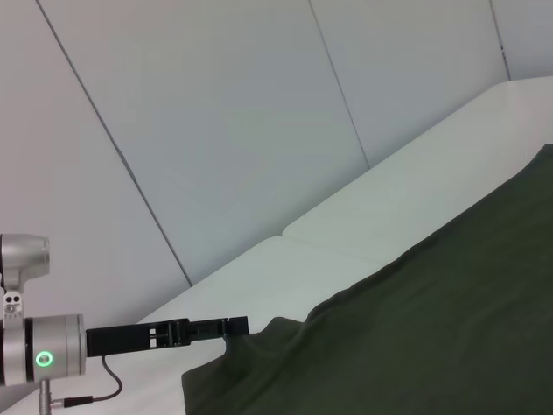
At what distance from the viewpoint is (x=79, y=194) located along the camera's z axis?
0.732 metres

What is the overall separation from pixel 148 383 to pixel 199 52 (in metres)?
0.462

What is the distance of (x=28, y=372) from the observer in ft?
1.406

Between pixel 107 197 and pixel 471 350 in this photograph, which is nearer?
pixel 471 350

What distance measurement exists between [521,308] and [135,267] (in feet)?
1.740

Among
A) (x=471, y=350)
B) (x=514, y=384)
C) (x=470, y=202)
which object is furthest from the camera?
(x=470, y=202)

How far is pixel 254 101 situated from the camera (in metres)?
0.839

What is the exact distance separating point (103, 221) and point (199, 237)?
0.148 m

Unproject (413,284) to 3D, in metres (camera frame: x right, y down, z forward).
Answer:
(0.141, 0.079, 0.546)

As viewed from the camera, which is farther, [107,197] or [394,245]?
[107,197]

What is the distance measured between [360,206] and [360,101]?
223mm

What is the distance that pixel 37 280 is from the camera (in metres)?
0.720

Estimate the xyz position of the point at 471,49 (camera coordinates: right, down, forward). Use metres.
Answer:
(0.381, -0.309, 1.045)

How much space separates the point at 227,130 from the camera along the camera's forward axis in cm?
82.5

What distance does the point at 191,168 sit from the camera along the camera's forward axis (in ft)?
2.639

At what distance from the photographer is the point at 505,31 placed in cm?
104.3

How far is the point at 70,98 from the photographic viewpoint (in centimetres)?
70.9

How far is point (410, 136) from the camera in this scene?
3.319ft

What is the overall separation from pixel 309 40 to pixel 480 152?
32.5 cm

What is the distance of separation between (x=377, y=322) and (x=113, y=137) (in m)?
0.451

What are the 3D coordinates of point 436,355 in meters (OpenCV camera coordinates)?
(0.134, 0.125, 0.447)

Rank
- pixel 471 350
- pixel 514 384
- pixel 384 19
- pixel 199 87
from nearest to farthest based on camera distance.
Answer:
pixel 514 384, pixel 471 350, pixel 199 87, pixel 384 19

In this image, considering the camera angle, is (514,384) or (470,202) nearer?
(514,384)
